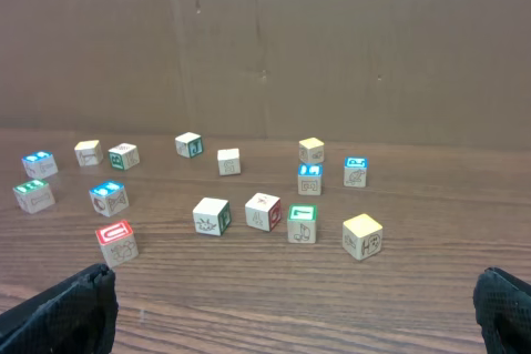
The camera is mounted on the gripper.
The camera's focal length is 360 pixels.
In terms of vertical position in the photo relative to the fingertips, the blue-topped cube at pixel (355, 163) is further up.
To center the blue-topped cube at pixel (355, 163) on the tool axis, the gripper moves 2.6 inches right and 5.7 inches down.
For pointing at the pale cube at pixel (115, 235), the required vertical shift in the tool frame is down.
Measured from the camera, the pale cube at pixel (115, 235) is 14.3 inches away.
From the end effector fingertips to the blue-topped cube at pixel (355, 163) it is 15.8 inches.
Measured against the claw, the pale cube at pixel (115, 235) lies left.
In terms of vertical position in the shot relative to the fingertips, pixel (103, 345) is further down.
